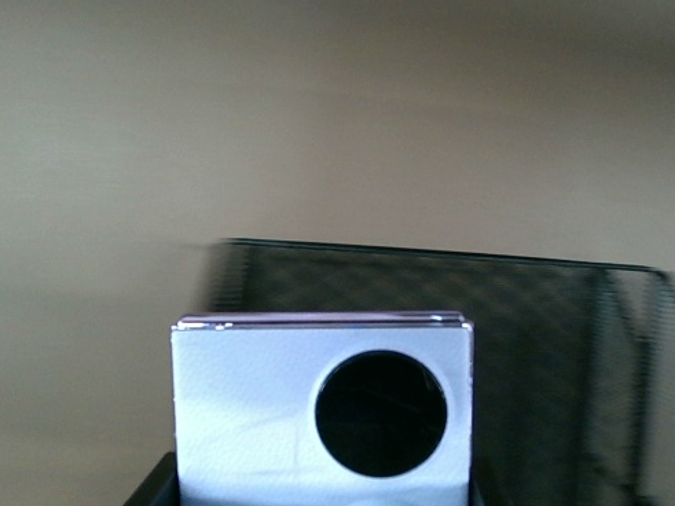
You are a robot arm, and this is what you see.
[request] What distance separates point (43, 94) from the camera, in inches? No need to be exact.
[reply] 14 in
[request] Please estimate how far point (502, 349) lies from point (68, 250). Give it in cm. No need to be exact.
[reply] 29 cm
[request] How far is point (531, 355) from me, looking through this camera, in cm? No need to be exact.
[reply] 36 cm
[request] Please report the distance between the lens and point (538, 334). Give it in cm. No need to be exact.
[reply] 36 cm
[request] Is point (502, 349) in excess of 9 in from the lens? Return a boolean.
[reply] True
